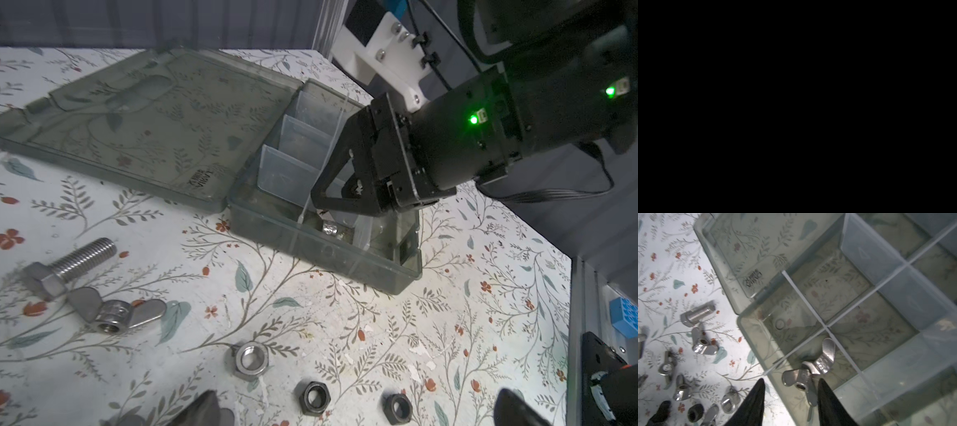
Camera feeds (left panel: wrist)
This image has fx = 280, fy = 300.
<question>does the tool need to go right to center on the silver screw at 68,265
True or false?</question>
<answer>false</answer>
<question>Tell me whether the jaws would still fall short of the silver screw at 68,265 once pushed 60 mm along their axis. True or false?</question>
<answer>true</answer>
